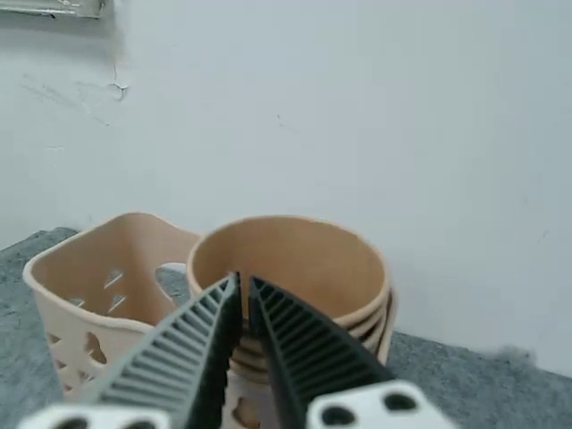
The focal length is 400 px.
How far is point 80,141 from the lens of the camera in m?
0.416

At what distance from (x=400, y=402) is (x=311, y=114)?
0.284 m

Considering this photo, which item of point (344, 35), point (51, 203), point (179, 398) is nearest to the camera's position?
point (179, 398)

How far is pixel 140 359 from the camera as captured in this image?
3.47 inches

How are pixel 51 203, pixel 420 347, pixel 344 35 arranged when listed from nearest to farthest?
pixel 344 35
pixel 420 347
pixel 51 203

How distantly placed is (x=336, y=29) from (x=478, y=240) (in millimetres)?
204

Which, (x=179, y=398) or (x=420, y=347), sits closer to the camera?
(x=179, y=398)

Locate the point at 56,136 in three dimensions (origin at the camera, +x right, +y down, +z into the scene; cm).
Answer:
(-23.6, -8.2, 42.1)

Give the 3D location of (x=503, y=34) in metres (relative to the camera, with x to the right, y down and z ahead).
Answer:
(0.148, -0.122, 0.273)

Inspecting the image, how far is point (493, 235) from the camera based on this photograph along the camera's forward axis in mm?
331

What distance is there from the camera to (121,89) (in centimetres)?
37.6

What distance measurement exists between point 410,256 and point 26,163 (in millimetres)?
420

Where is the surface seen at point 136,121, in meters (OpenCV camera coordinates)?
(-0.141, -0.090, 0.385)

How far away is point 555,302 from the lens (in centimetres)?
33.8

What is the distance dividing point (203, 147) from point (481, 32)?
0.240m

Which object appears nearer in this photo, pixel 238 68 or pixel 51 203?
pixel 238 68

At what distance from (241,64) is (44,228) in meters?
0.325

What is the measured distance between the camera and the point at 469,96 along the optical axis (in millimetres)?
294

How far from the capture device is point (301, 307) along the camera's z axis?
0.107 m

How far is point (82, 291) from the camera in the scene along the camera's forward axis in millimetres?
223

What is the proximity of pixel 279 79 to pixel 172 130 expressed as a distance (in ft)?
0.382

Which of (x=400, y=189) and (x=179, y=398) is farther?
(x=400, y=189)

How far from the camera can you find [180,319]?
0.101 meters
